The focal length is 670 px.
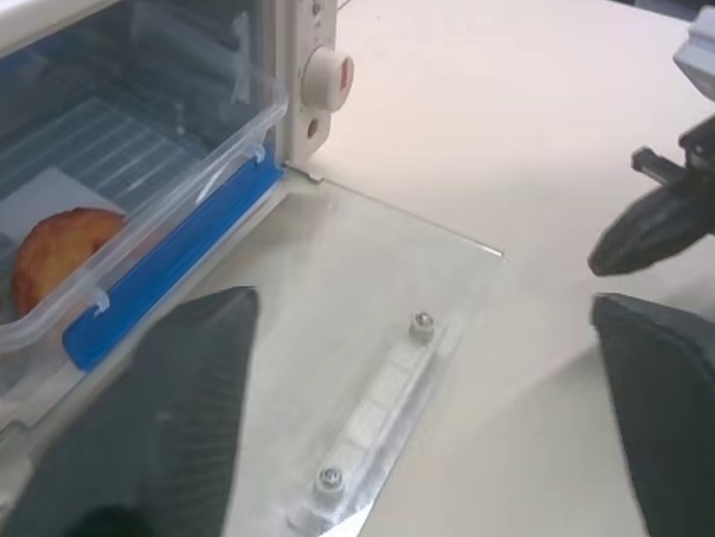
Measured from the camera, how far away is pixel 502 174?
1.439 ft

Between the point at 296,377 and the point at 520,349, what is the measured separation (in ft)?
0.378

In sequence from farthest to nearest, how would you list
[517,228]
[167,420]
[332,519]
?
[517,228]
[332,519]
[167,420]

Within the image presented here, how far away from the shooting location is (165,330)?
8.7cm

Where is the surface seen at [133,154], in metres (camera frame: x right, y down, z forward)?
(-0.127, -0.065, 0.382)

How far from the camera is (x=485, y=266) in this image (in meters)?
0.379

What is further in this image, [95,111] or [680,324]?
[95,111]

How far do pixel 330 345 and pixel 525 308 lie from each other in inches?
4.27

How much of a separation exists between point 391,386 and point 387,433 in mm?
26

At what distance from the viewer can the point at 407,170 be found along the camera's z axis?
1.426ft

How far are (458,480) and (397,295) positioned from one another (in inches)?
4.31

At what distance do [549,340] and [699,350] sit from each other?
0.915 feet

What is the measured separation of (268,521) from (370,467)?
0.049 metres

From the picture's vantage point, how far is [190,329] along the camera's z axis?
0.087 m

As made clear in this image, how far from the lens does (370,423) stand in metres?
0.307

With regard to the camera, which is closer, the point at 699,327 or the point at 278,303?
the point at 699,327

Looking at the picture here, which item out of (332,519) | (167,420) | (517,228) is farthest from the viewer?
(517,228)

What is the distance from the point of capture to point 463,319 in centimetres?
35.2

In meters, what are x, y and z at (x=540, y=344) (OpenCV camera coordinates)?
(0.095, 0.039, 0.342)

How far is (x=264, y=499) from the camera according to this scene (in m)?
0.279

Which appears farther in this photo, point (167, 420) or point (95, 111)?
point (95, 111)

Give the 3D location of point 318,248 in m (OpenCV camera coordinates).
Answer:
(-0.022, -0.012, 0.382)

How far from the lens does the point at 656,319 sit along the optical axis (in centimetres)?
8.3
